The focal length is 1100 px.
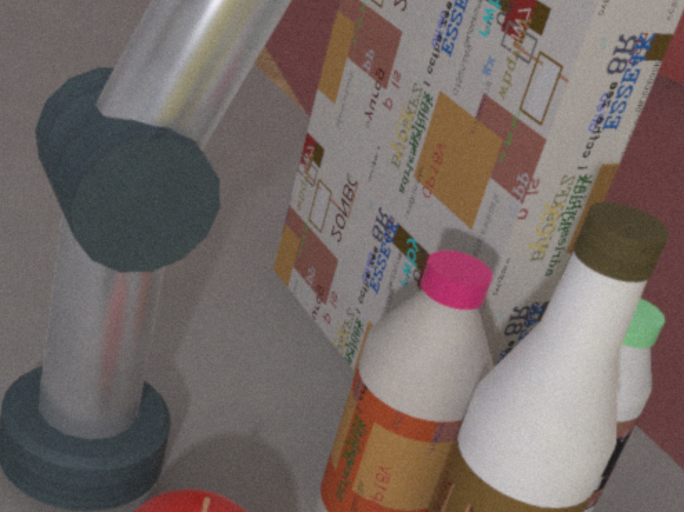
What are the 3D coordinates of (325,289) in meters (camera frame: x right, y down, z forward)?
(-0.011, 0.022, 0.720)

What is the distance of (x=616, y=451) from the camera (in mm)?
593

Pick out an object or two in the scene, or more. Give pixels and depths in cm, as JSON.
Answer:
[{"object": "bottle", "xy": [405, 413], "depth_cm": 50.9}, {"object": "box", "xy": [470, 98], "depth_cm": 58.3}]

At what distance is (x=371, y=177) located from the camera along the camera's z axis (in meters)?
0.67

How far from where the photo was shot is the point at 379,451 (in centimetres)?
52.3

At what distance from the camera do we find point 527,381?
1.430 ft

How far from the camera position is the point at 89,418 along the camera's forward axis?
0.52 metres

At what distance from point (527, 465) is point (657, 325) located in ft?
0.52

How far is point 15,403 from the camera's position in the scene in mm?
539

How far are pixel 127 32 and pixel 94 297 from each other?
68.1 centimetres

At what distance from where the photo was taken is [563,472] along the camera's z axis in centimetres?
43.7

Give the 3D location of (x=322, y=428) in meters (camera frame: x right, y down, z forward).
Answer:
(-0.011, 0.101, 0.640)

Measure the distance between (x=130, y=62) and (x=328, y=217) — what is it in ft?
0.90

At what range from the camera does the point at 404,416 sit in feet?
1.67
